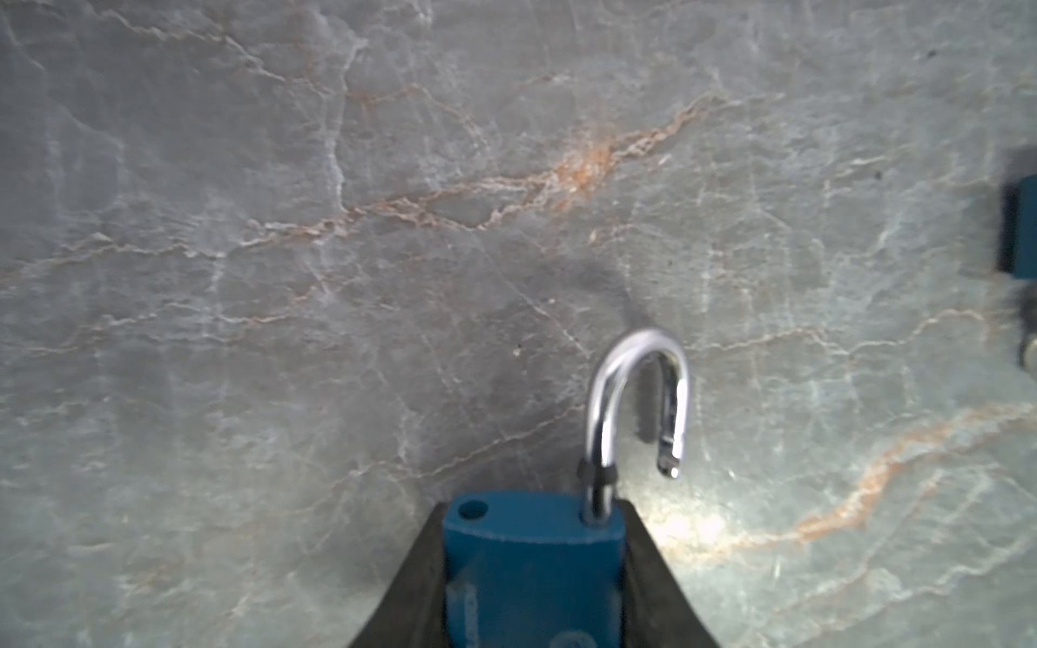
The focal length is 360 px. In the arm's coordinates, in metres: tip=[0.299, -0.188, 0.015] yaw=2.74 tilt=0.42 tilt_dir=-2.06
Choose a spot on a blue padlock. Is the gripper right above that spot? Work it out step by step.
Blue padlock: at (532, 560)
Spot straight below the gripper: (521, 530)
Offset right in the picture ≈ 0.001 m
Offset up in the picture ≈ 0.009 m (measured in the arm's xy plane; from this camera angle, the point appears below the landing spot)
Picture right, in the arm's axes = (cos(yaw), sin(yaw)) = (cos(2.74), sin(2.74)) = (-0.920, 0.391)
Picture up, in the arm's axes = (-sin(yaw), cos(yaw)) = (-0.391, -0.920)
Move = offset right × picture right + offset up × picture up = 0.001 × (-0.920, 0.391) + 0.009 × (-0.391, -0.920) = (-0.004, -0.008) m
Goal = tip + move = (0.299, -0.188) + (-0.004, -0.008) = (0.295, -0.196) m
Length of the move = √((-0.004)² + (-0.008)²) = 0.009 m
Lined up (within 0.02 m)? 0.009 < 0.02, so yes
